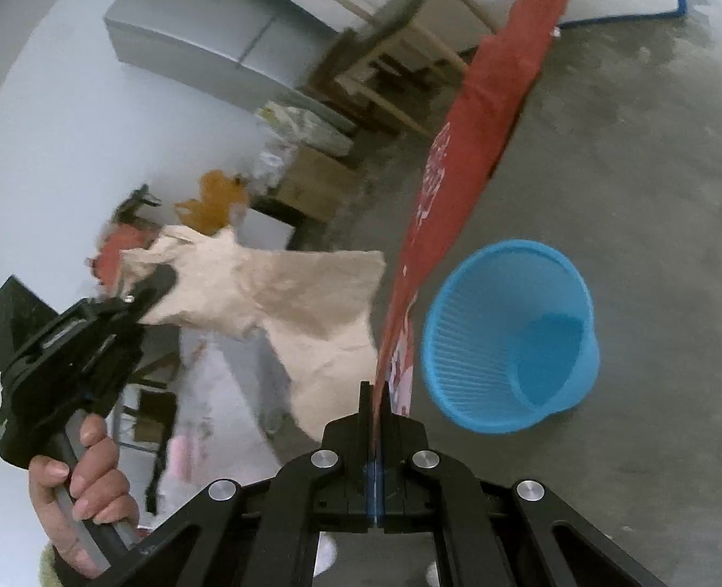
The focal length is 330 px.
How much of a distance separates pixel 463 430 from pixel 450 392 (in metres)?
0.229

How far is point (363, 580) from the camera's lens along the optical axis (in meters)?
0.614

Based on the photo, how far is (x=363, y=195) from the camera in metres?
1.304

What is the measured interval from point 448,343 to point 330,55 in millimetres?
1118

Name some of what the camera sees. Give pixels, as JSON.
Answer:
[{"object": "concrete floor", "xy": [666, 201]}, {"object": "red plastic package", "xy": [455, 174]}]

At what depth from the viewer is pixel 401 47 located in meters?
1.091

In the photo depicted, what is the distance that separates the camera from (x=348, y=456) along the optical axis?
82 millimetres

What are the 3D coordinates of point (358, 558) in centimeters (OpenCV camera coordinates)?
(-1.7, 67.9, 65.6)

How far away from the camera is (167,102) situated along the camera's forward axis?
1.570 m

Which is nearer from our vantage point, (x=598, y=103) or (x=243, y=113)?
(x=598, y=103)

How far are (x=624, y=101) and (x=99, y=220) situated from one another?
2469mm

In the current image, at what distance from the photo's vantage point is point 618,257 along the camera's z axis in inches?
17.65

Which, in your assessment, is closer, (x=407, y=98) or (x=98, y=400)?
(x=98, y=400)

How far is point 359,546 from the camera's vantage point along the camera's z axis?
66.9 centimetres

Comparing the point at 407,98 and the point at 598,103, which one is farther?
the point at 407,98

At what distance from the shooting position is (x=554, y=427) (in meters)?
0.452

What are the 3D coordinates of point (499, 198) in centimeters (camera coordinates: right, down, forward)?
(32.7, -23.1, 72.6)

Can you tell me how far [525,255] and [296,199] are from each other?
1168 millimetres
